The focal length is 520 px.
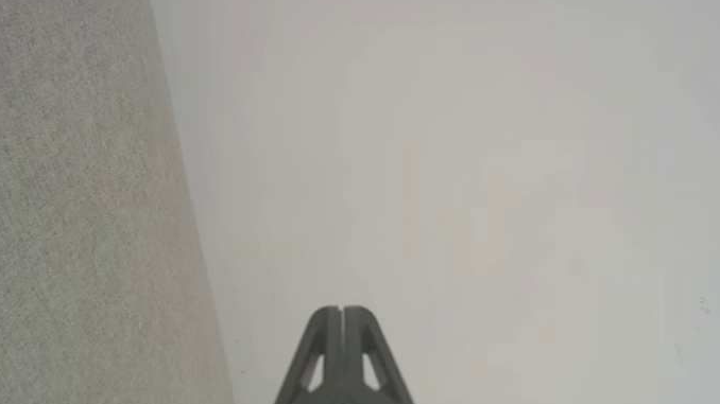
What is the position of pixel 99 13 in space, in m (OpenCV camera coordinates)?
(-0.135, -0.097, 0.271)

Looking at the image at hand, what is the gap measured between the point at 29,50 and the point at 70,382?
0.142 m

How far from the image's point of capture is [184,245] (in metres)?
0.382

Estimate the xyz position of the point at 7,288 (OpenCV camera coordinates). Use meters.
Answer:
(-0.132, 0.033, 0.189)

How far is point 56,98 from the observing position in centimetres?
22.6

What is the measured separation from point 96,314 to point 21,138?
92 mm

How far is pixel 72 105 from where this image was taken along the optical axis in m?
0.238

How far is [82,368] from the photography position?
23.3 centimetres

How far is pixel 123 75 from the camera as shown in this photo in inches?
11.61

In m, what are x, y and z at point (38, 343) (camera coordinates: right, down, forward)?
(-0.131, 0.057, 0.204)

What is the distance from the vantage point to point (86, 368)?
0.237 m

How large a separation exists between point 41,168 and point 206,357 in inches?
10.04

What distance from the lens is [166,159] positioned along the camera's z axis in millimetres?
363

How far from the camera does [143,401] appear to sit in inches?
11.61

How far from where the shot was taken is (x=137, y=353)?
0.289 m

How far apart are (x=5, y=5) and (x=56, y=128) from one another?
0.051m
